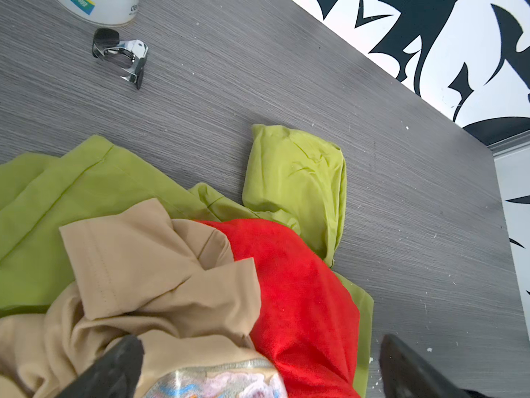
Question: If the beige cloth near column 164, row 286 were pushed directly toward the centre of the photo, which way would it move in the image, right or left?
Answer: right

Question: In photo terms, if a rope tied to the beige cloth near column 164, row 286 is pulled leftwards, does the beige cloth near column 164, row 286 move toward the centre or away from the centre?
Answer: away from the centre

